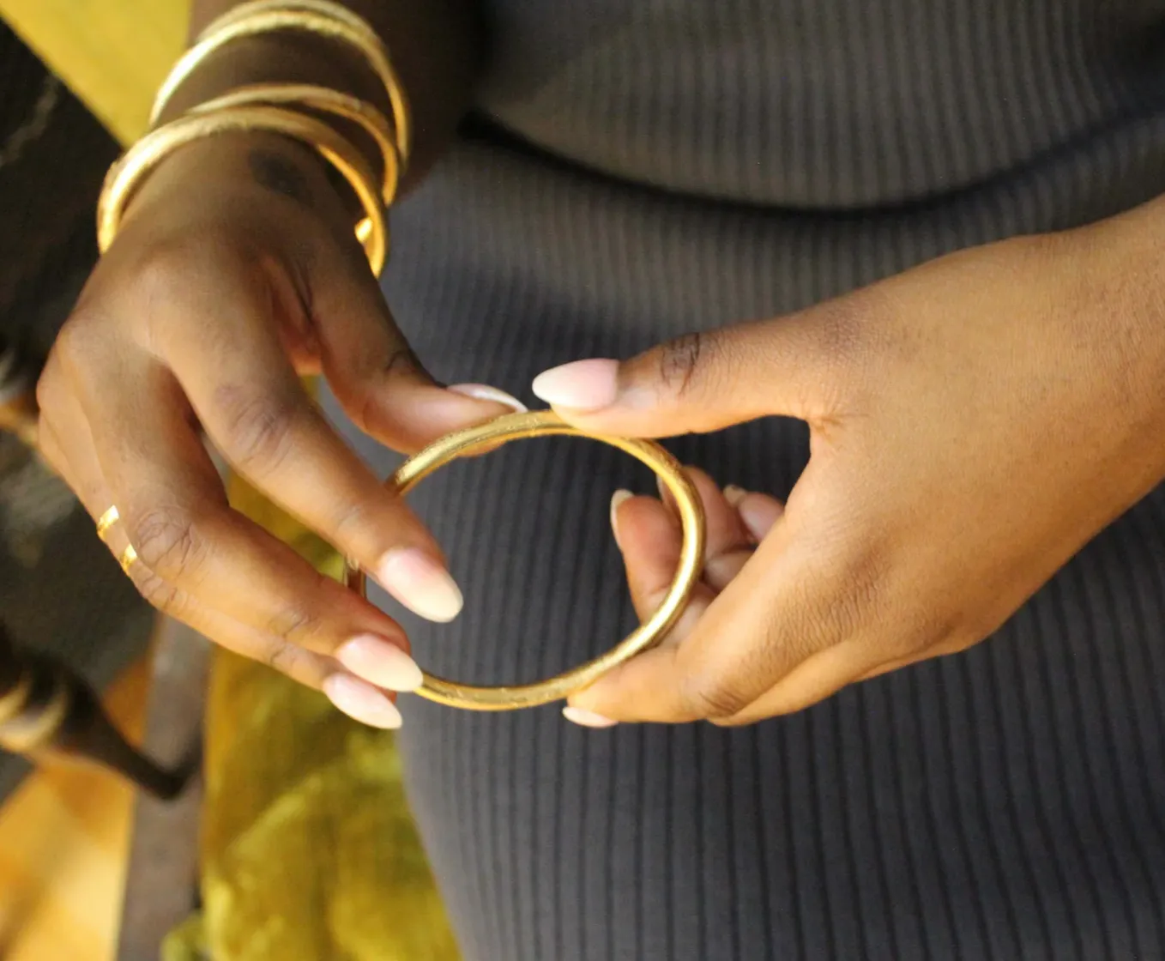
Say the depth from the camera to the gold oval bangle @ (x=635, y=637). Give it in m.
0.327
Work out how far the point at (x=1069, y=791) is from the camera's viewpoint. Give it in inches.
13.5
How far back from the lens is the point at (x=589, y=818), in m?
0.353
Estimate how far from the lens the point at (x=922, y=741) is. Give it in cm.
35.2
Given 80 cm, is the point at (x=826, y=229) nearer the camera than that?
Yes
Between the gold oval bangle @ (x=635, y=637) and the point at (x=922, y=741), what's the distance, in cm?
7.4
